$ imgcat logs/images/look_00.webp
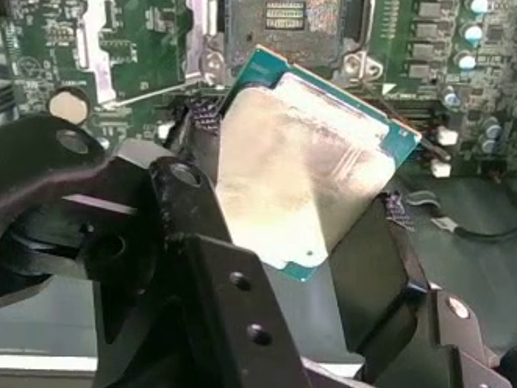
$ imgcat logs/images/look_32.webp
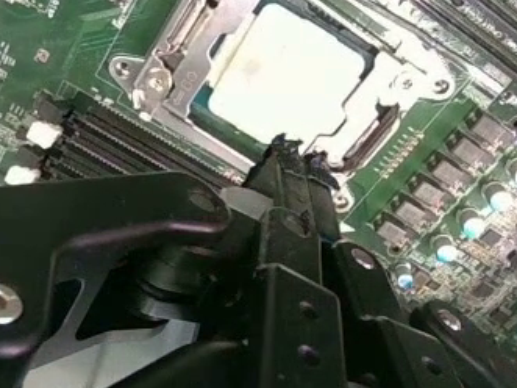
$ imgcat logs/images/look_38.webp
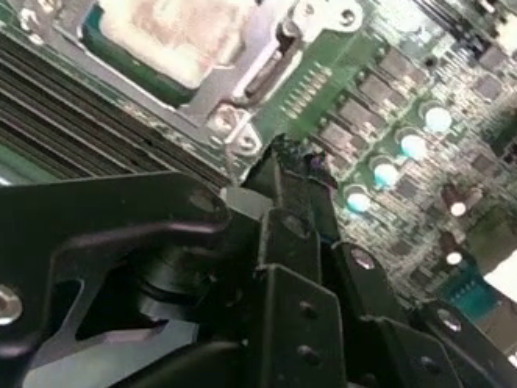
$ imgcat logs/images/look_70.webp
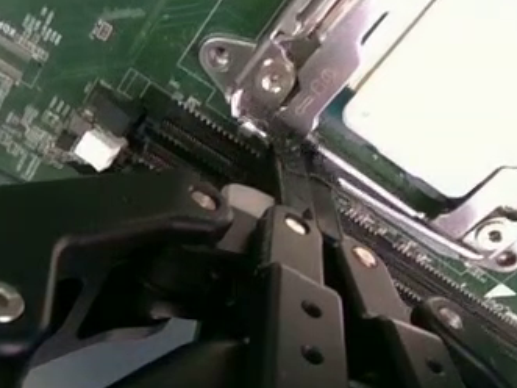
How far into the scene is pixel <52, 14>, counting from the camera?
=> 14 cm.
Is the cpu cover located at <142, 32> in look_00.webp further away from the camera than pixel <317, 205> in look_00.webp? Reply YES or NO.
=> YES.
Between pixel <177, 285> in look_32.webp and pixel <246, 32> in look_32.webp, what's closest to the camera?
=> Pixel <177, 285> in look_32.webp.
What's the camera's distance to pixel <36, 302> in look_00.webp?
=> 26 cm.
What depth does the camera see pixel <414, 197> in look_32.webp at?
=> 23 cm.
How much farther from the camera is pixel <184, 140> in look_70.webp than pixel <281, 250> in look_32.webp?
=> 4 cm.
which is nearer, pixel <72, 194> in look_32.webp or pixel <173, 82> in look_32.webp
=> Pixel <72, 194> in look_32.webp.
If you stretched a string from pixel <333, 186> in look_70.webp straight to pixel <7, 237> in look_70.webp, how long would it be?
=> 10 cm.
